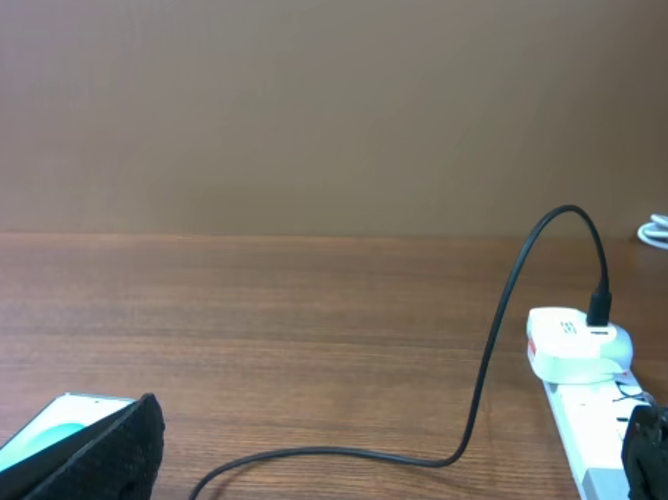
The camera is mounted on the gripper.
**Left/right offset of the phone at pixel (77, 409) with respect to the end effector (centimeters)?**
Left by 23.2 cm

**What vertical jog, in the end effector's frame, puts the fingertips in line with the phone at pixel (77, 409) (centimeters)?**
Down by 17.6 cm

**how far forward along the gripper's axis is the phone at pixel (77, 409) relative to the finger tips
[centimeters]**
Roughly 19.2 cm

